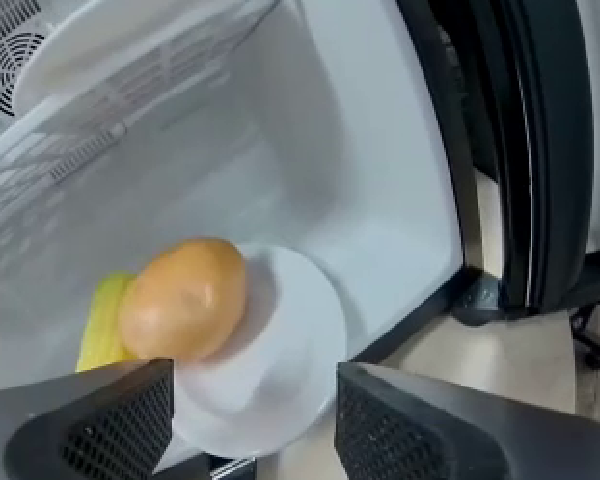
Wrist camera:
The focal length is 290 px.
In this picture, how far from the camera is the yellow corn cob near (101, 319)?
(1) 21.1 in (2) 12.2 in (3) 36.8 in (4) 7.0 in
(4)
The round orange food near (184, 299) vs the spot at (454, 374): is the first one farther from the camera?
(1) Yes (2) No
(2)
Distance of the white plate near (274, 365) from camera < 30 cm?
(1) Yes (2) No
(1)
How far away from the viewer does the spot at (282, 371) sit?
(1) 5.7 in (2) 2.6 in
(1)
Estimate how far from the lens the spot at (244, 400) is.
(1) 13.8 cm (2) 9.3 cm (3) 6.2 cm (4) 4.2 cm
(1)
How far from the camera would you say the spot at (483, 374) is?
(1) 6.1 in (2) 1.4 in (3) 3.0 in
(1)
